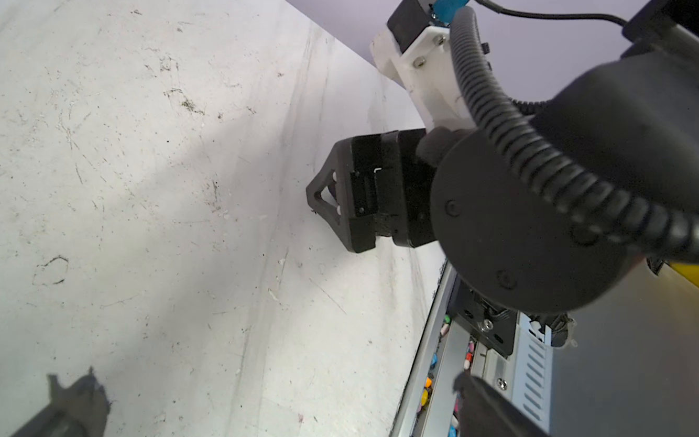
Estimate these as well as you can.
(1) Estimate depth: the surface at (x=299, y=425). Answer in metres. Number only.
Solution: 0.260
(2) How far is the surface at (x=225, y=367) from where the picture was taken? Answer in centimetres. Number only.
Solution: 25.2
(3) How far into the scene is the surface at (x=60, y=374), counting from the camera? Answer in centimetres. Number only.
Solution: 19.8
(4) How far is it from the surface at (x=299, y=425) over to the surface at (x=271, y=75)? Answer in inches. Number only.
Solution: 15.4
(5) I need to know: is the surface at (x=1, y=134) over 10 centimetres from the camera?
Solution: yes
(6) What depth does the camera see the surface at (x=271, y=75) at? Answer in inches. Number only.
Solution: 18.5
